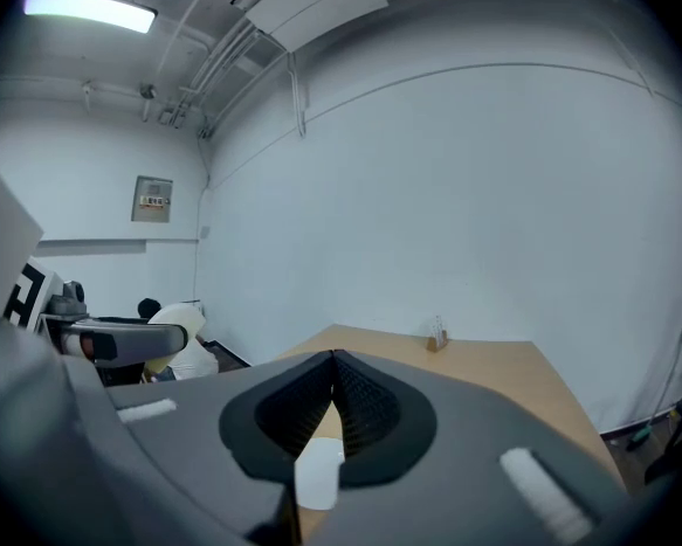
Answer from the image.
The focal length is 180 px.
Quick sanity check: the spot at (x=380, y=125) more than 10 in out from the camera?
yes

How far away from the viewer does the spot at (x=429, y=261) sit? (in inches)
27.1 in

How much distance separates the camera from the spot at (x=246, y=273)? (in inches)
53.5 in

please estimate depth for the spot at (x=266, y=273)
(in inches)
48.0 in

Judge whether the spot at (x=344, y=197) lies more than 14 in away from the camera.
yes

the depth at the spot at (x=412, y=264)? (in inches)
28.6 in

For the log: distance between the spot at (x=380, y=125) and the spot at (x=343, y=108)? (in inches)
11.8 in

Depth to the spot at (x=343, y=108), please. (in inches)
31.3 in

